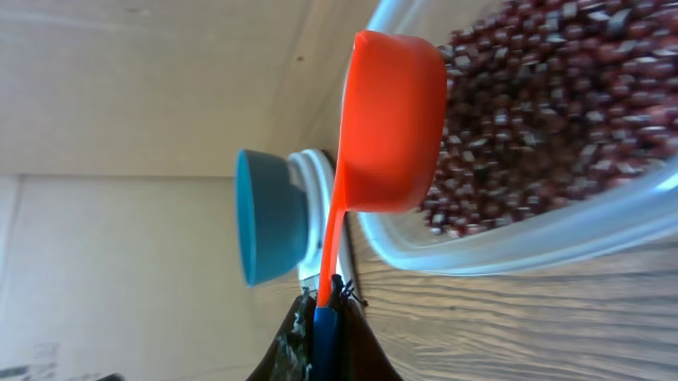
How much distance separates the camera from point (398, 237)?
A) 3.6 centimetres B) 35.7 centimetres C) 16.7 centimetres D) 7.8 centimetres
C)
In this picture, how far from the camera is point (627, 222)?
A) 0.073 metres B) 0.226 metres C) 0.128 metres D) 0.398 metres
A)
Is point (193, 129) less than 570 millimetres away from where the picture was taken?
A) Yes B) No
B)
